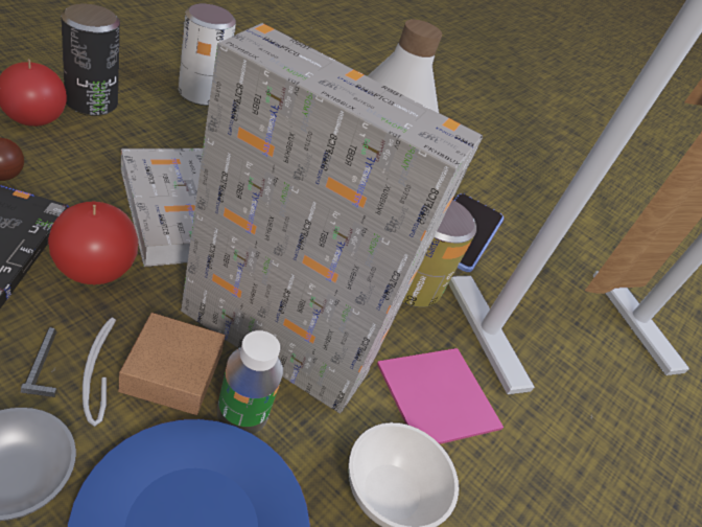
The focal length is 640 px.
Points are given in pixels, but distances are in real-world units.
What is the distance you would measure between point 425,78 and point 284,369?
0.952 feet

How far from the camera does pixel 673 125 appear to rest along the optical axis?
1300 millimetres

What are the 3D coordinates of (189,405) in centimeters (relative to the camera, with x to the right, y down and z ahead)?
(-13.9, 12.2, 54.4)

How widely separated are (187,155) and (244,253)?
0.275m

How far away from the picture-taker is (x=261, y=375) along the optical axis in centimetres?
50.4

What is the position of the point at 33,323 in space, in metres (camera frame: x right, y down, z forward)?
(-0.290, 0.055, 0.573)

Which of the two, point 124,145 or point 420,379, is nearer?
point 420,379

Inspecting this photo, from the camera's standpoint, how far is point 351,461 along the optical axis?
52.2cm

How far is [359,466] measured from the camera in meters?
0.548

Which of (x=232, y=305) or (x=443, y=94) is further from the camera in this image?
(x=443, y=94)

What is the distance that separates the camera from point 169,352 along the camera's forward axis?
1.819 feet

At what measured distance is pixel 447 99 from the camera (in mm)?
1117

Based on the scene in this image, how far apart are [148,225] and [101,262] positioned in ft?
0.294

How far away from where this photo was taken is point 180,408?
1.802 ft

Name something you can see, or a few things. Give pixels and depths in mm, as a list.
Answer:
- bottle [251, 383]: 504 mm
- tile [439, 395]: 638 mm
- hex key [38, 366]: 536 mm

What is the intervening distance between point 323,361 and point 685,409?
43.9 cm

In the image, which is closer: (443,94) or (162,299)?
(162,299)

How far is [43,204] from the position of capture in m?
0.661
